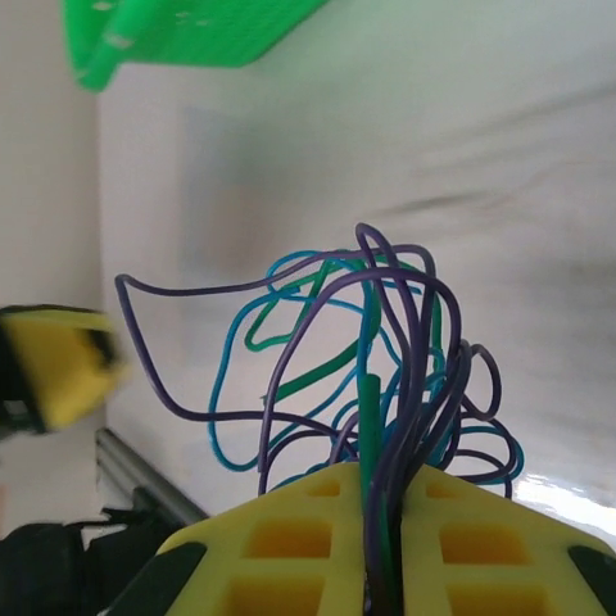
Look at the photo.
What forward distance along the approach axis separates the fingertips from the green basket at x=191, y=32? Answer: 21.9 cm.
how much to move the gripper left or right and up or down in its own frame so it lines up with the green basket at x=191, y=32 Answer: Move 9.8 cm left and 8.3 cm up.
